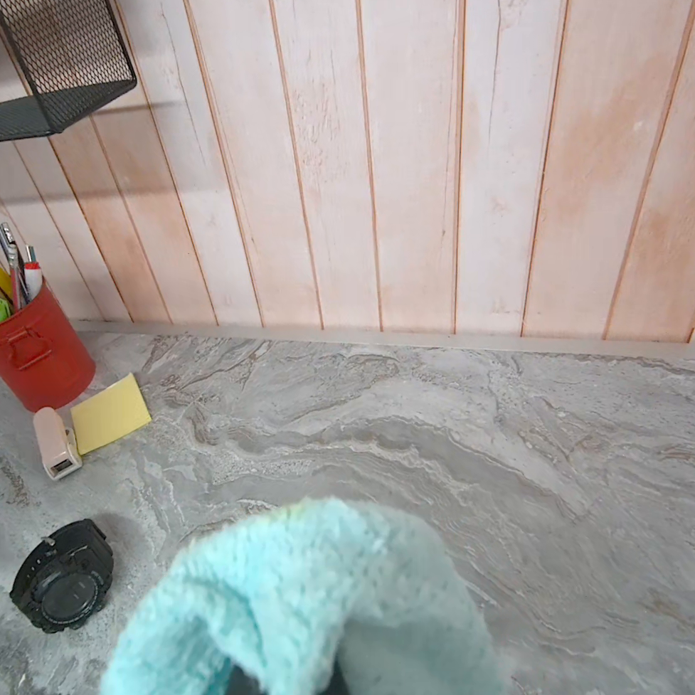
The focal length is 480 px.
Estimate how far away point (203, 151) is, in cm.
47.9
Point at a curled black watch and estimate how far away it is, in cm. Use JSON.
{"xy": [62, 582], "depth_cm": 34.3}
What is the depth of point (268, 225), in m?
0.507
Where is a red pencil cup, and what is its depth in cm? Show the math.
Location: (33, 348)
Edge pixels: (11, 316), (63, 405)
Span in the image = √((63 - 11)² + (405 - 316)²) = 103 px
Physical span ≈ 11.1 cm
Distance from the camera = focal length × physical span / span in the image = 480 × 11.1 / 103 = 51.7 cm
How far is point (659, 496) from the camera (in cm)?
32.7
